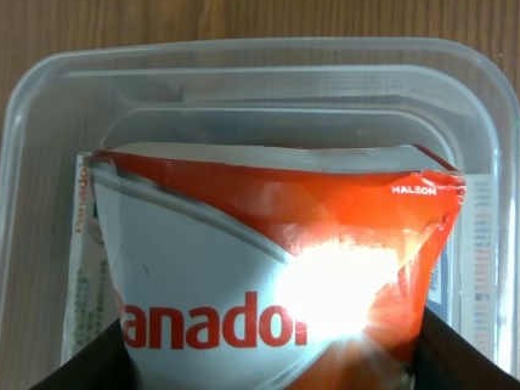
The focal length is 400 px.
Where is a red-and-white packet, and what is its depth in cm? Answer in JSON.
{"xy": [276, 243], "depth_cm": 6.5}
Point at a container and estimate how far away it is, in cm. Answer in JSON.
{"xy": [316, 92], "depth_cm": 19.3}
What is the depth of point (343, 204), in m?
0.07
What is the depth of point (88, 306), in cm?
12.1
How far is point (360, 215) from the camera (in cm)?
6.7
